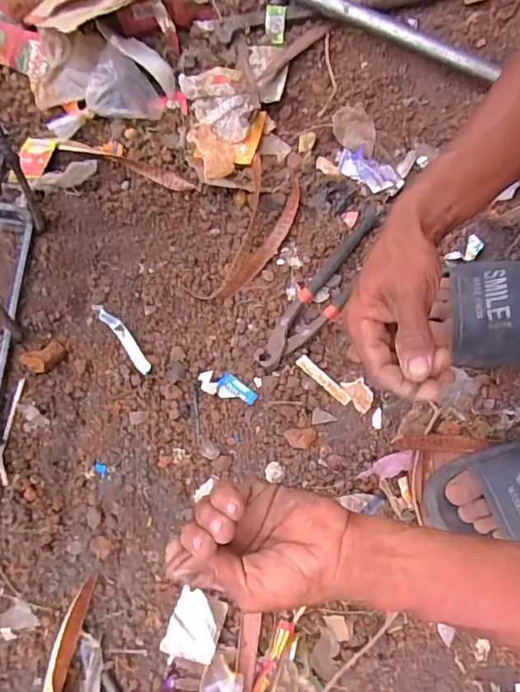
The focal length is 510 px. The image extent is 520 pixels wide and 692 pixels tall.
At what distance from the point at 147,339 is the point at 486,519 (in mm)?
405

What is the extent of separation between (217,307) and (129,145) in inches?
9.02

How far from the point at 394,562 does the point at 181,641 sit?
268 mm

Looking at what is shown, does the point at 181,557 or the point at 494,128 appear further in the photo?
the point at 494,128

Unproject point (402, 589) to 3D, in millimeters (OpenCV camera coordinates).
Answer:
(91, 155, 300)

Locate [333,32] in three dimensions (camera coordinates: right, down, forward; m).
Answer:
(0.103, -0.398, 0.676)

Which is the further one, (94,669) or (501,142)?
(94,669)

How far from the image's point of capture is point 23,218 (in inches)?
24.53

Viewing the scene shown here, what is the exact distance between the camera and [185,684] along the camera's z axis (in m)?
0.472

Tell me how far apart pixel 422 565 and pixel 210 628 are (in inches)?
10.46

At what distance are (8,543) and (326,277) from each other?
0.427 m

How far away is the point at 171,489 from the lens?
52.6 centimetres

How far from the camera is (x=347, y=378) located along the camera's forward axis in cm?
55.0

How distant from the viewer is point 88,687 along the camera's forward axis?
474mm

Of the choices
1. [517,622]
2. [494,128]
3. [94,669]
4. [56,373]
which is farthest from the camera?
[56,373]

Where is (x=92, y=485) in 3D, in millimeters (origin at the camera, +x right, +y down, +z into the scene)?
(-166, 148, 534)

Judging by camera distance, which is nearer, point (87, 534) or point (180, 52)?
point (87, 534)

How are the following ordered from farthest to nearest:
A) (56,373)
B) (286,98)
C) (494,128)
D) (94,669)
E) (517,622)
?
1. (286,98)
2. (56,373)
3. (94,669)
4. (494,128)
5. (517,622)

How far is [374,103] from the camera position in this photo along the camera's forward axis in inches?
25.45

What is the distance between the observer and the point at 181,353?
57.5 cm

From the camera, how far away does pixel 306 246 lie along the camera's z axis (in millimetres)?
594

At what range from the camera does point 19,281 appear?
0.610 m

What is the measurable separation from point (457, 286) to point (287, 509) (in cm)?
32.0
